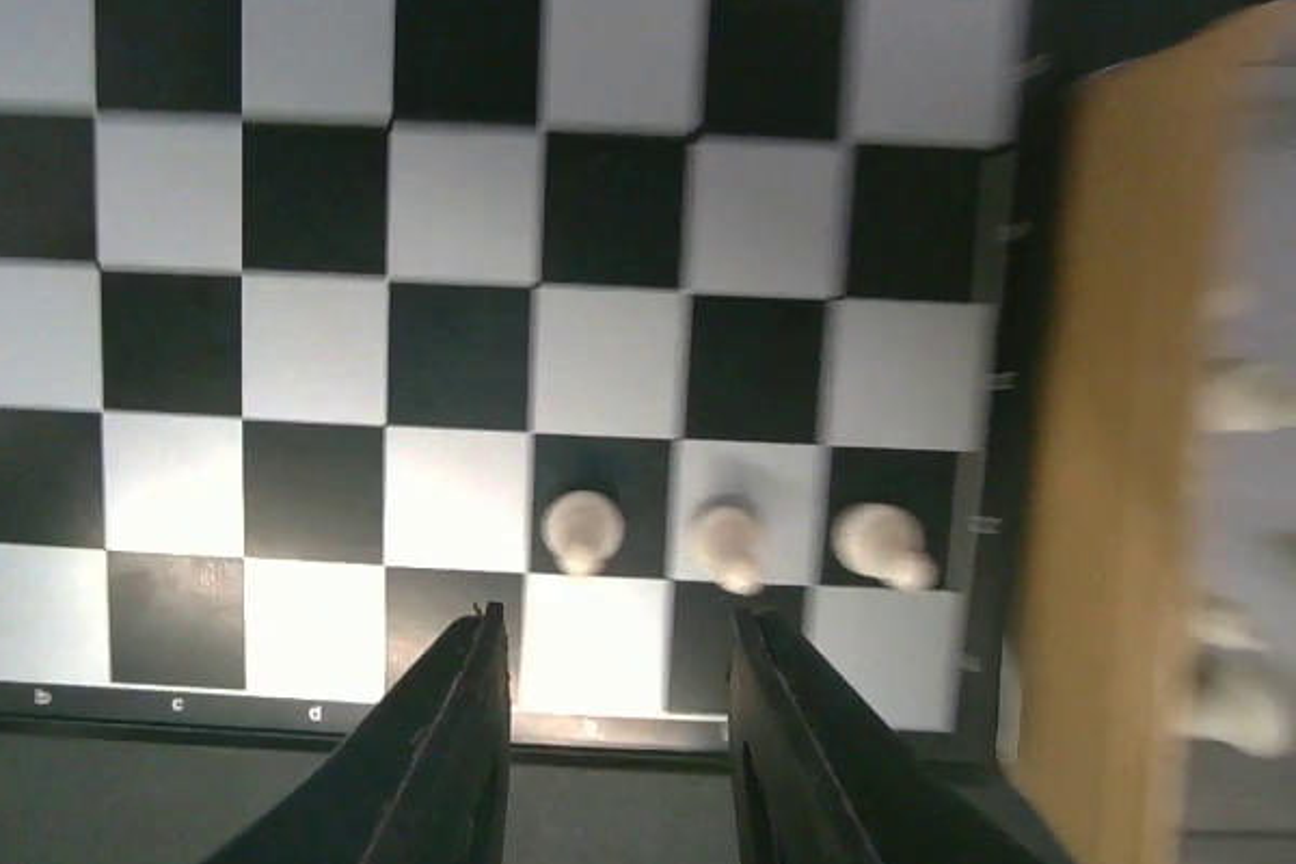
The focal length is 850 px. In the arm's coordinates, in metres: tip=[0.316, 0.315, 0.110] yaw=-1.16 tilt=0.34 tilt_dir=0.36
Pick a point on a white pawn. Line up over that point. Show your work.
White pawn: at (875, 538)
Spot straight below the gripper: (611, 474)
Gap right in the picture ≈ 0.055 m
Gap up in the picture ≈ -0.012 m
Picture right, in the arm's axes = (cos(yaw), sin(yaw)) = (cos(-1.16), sin(-1.16)) = (0.399, -0.917)
Picture up, in the arm's axes = (-sin(yaw), cos(yaw)) = (0.917, 0.399)
Move = gap right × picture right + gap up × picture up = 0.055 × (0.399, -0.917) + (-0.012) × (0.917, 0.399) = (0.011, -0.055) m
New position = tip + move = (0.316, 0.315) + (0.011, -0.055) = (0.327, 0.260) m
Length of the move = √(0.011² + (-0.055)²) = 0.056 m
Lined up to begin with (within 0.02 m)? 0.056 ≥ 0.02, so no
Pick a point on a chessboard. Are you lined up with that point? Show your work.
Chessboard: at (385, 197)
Spot straight below the gripper: (611, 474)
Gap right in the picture ≈ -0.046 m
Gap up in the picture ≈ 0.059 m
Picture right, in the arm's axes = (cos(yaw), sin(yaw)) = (cos(-1.16), sin(-1.16)) = (0.399, -0.917)
Picture up, in the arm's axes = (-sin(yaw), cos(yaw)) = (0.917, 0.399)
Move = gap right × picture right + gap up × picture up = -0.046 × (0.399, -0.917) + 0.059 × (0.917, 0.399) = (0.036, 0.066) m
New position = tip + move = (0.316, 0.315) + (0.036, 0.066) = (0.352, 0.381) m
Length of the move = √(0.036² + 0.066²) = 0.075 m
Lined up (within 0.02 m)? 0.075 ≥ 0.02, so no
